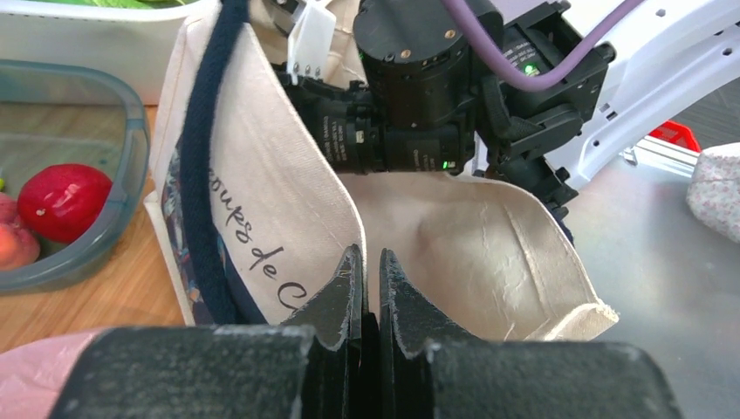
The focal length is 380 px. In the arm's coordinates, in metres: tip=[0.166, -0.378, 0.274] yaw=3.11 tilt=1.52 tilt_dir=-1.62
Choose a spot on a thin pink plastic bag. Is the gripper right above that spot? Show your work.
Thin pink plastic bag: at (37, 364)
Spot straight below the gripper: (324, 389)
Error right in the picture ≈ -0.224 m
Error up in the picture ≈ 0.001 m
Picture right, in the arm's axes = (cos(yaw), sin(yaw)) = (cos(3.11), sin(3.11)) = (-1.000, 0.032)
Picture up, in the arm's axes = (-sin(yaw), cos(yaw)) = (-0.032, -1.000)
Move = error right × picture right + error up × picture up = -0.224 × (-1.000, 0.032) + 0.001 × (-0.032, -1.000) = (0.224, -0.008) m
Goal = tip + move = (0.166, -0.378) + (0.224, -0.008) = (0.390, -0.386) m
Length of the move = √(0.224² + (-0.008)²) = 0.224 m
Lined up (within 0.02 m)? 0.224 ≥ 0.02, so no
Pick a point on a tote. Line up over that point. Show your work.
Tote: at (257, 216)
Spot straight below the gripper: (324, 389)
Error right in the picture ≈ -0.052 m
Error up in the picture ≈ 0.032 m
Picture right, in the arm's axes = (cos(yaw), sin(yaw)) = (cos(3.11), sin(3.11)) = (-1.000, 0.032)
Picture up, in the arm's axes = (-sin(yaw), cos(yaw)) = (-0.032, -1.000)
Move = error right × picture right + error up × picture up = -0.052 × (-1.000, 0.032) + 0.032 × (-0.032, -1.000) = (0.051, -0.034) m
Goal = tip + move = (0.166, -0.378) + (0.051, -0.034) = (0.217, -0.412) m
Length of the move = √(0.051² + (-0.034)²) = 0.061 m
Lined up before the move (within 0.02 m)? 0.061 ≥ 0.02, so no
